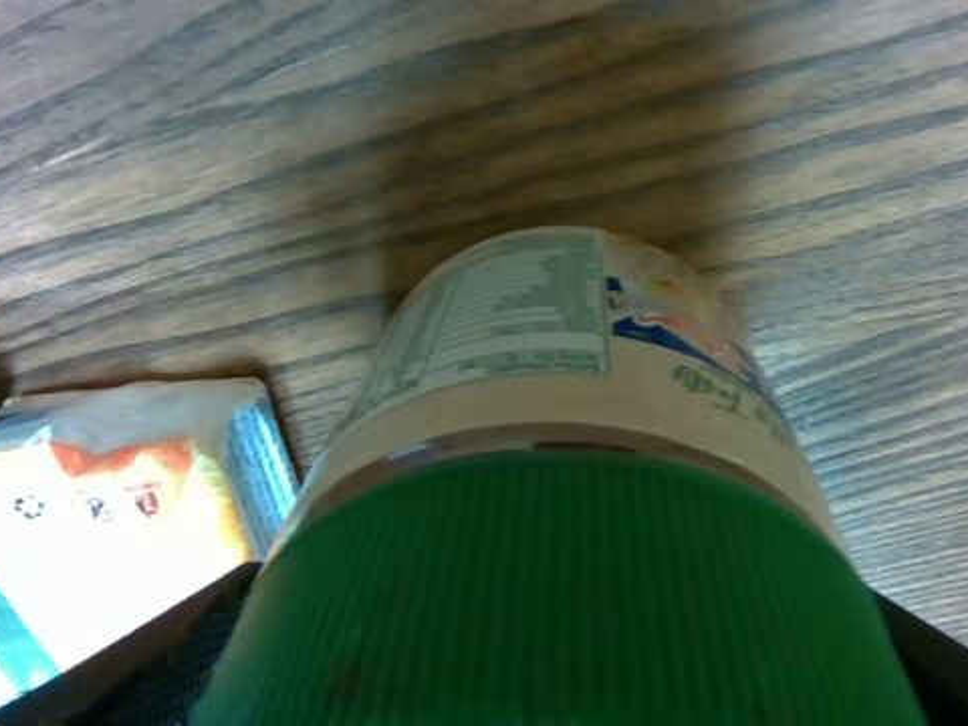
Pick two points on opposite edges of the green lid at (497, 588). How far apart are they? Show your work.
Actual size: about 5.6 cm
Opposite edges: (255, 588), (868, 588)
Size in the image = 868 - 255 = 613 px
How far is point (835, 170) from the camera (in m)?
0.103
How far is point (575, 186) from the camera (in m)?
0.106
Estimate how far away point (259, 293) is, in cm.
11.6
